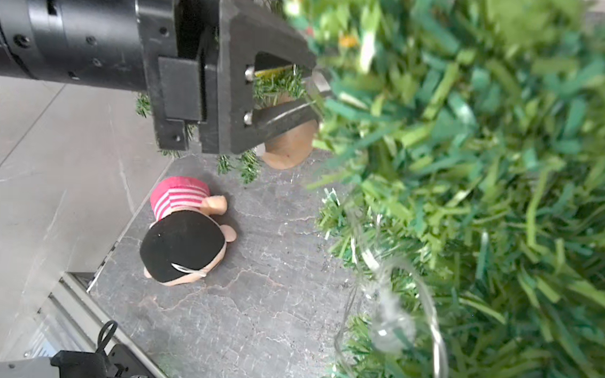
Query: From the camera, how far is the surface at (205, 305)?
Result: Seen from the camera, the surface at (205, 305) lies at a depth of 54.8 cm.
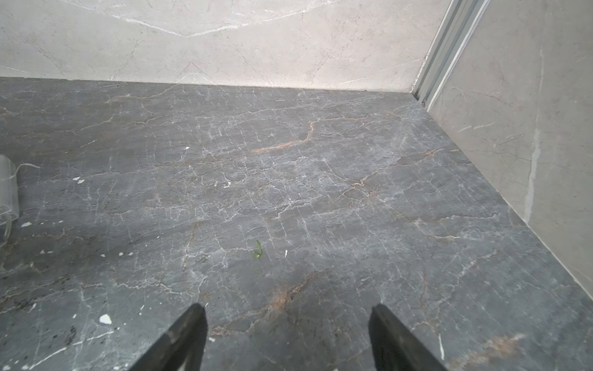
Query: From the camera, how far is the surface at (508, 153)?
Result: Seen from the camera, the surface at (508, 153) lies at a depth of 32.9 cm.
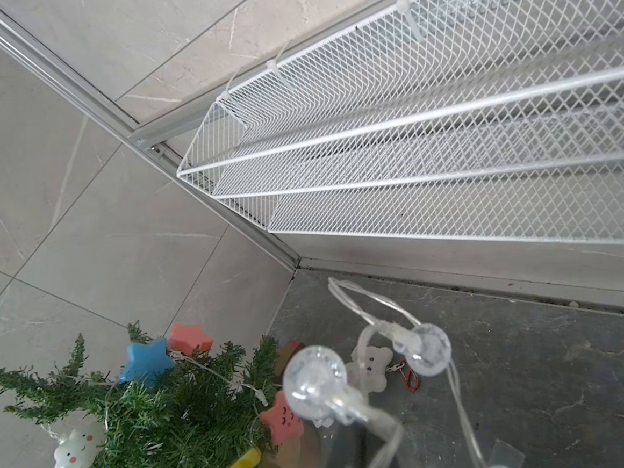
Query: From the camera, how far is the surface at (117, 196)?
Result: Seen from the camera, the surface at (117, 196) lies at a depth of 72.5 cm.
